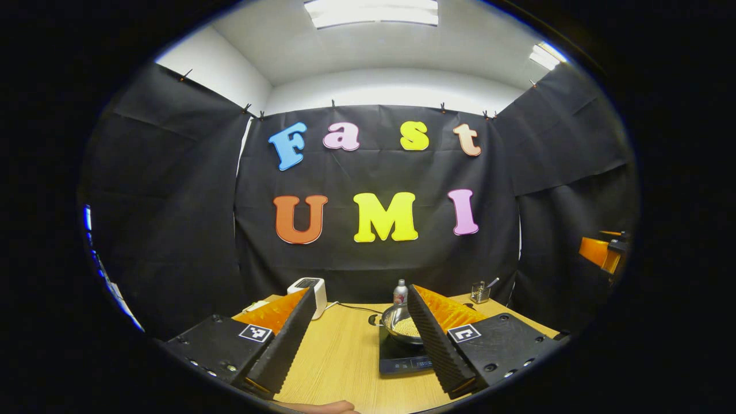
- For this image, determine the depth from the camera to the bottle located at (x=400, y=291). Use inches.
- Looks like 24.6 inches.
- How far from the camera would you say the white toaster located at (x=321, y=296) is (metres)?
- About 0.662 metres from the camera.
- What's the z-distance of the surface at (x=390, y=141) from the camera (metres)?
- That's 1.060 metres.
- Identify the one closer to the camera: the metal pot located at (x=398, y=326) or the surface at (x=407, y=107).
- The metal pot located at (x=398, y=326) sits closer.
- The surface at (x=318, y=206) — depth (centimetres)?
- Close to 96.6 centimetres.
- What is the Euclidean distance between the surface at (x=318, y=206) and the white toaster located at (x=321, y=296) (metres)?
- About 0.525 metres, straight-line.
